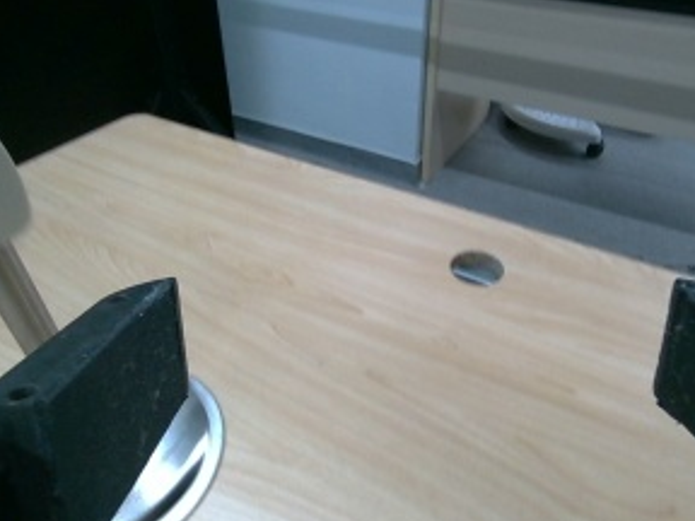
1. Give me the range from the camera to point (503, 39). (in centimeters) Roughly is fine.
Around 133 cm.
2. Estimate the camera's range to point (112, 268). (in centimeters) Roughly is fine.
Around 49 cm.
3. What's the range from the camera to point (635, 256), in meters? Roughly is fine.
Around 1.37 m.
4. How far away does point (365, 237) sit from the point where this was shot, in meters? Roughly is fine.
Around 0.52 m.
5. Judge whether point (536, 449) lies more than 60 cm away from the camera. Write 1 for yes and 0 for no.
0
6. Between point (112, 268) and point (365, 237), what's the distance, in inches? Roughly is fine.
Around 9 in.
